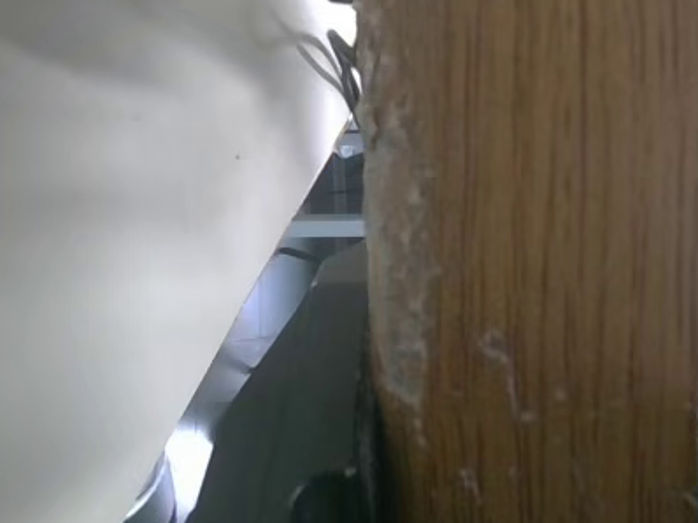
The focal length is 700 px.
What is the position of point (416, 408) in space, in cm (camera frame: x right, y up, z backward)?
(0.6, -1.3, -6.1)

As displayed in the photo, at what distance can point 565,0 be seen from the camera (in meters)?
0.06

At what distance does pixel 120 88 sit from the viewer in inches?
6.99

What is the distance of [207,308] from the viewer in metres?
0.23

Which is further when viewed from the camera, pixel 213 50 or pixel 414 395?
pixel 213 50

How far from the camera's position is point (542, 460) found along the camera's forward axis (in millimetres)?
60

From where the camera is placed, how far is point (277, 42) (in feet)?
0.89

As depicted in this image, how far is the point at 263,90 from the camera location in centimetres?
26.1

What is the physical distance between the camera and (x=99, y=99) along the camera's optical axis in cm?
17.0

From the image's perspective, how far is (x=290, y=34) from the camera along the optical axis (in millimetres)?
282

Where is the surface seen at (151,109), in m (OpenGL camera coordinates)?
(-0.054, 0.042, -0.192)

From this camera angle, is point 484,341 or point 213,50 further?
point 213,50

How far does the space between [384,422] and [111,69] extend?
14.1 cm

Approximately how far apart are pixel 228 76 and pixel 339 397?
0.19m

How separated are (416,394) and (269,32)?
0.746ft

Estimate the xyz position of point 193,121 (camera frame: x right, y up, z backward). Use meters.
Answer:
(-0.047, 0.043, -0.214)

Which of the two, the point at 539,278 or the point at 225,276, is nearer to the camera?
the point at 539,278

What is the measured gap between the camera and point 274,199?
28.2 cm

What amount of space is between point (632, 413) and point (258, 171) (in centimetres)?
21.8

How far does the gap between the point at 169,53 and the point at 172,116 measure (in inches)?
0.70
